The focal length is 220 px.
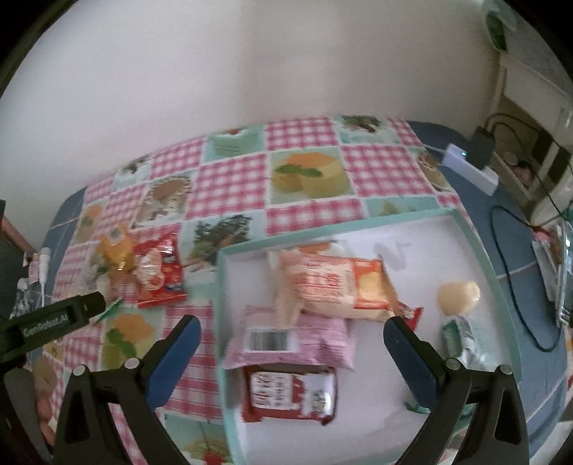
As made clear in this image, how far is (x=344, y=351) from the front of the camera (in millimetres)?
149

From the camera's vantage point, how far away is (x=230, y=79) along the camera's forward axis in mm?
313

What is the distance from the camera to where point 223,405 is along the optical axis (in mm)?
139

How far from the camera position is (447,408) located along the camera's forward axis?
0.135ft

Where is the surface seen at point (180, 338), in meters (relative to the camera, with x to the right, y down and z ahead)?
(-0.048, 0.038, 0.082)

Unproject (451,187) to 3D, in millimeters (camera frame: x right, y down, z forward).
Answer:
(255, -103, 270)

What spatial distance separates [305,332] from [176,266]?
0.17 m

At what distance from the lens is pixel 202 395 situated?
0.17 meters

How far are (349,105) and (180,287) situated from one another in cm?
44.4

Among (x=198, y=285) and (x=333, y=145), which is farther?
(x=333, y=145)

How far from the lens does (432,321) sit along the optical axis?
0.18 meters

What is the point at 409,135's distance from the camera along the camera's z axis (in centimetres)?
33.7

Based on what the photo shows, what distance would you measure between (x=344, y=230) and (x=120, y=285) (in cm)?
30.9

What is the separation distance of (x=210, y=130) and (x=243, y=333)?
1.379ft

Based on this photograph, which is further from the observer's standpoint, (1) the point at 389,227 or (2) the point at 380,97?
(2) the point at 380,97

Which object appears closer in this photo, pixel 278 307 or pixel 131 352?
pixel 278 307

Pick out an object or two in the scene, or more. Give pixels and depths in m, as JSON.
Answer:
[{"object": "pink packet", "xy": [297, 339], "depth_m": 0.153}, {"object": "mint-rimmed tray", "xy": [418, 253], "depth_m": 0.220}, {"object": "silver-green wrapper", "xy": [458, 338], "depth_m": 0.137}, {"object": "round yellow sweet", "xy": [458, 295], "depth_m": 0.161}, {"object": "long cream-orange packet", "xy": [332, 286], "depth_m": 0.150}, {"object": "red-white packet", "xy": [289, 396], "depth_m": 0.142}]

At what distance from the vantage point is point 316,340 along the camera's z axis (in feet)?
0.50
